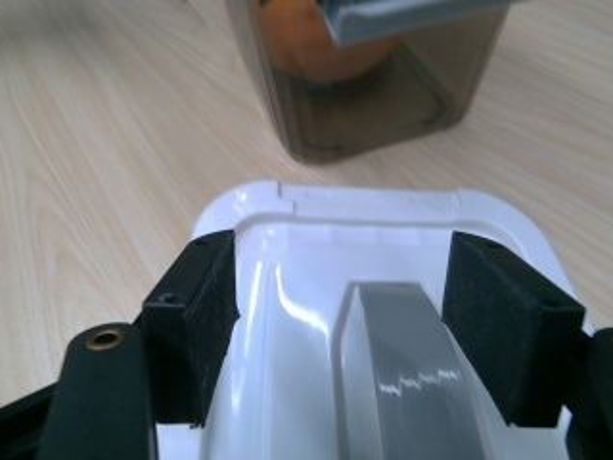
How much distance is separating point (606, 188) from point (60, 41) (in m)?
0.46

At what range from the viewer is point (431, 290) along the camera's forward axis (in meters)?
0.18

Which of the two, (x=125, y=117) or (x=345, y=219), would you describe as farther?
(x=125, y=117)

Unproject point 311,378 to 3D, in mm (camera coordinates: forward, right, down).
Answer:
(158, 2, 56)

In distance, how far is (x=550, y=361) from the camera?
0.07 meters

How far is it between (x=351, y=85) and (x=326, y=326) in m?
0.12

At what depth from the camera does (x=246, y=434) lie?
0.15m

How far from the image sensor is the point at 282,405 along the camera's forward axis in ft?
0.50

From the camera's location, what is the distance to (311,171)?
258 millimetres

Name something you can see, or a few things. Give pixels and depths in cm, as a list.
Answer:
- grey handle [412, 368]: 13.0 cm

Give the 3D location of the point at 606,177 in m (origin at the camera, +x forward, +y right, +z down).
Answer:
(0.238, 0.171, -0.030)

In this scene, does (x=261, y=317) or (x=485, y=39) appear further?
(x=485, y=39)

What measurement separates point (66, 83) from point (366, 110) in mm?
267

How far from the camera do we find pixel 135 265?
225 millimetres

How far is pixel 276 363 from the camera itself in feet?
0.53

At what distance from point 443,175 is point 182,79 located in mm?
219

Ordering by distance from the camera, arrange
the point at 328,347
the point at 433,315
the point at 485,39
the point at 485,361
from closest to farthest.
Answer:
the point at 485,361, the point at 433,315, the point at 328,347, the point at 485,39

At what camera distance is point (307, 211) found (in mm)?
197
